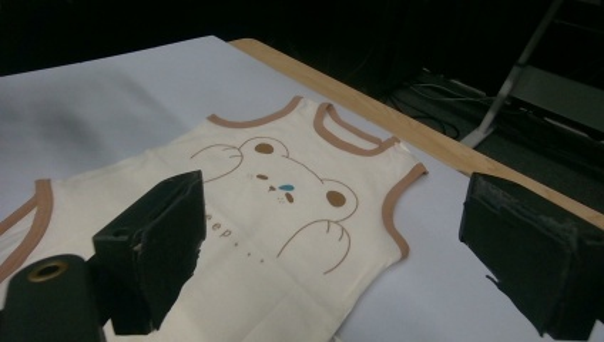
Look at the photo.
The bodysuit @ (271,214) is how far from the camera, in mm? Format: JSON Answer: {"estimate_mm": 301}
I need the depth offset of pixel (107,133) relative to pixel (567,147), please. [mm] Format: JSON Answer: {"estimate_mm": -1269}
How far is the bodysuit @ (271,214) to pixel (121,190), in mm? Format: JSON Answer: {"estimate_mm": 151}
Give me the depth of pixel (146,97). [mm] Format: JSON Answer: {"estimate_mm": 440}
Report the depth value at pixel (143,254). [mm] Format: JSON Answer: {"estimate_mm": 61}
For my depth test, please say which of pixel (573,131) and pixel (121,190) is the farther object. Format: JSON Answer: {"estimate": "pixel (573,131)"}
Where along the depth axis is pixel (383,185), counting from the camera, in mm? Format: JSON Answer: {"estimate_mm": 347}
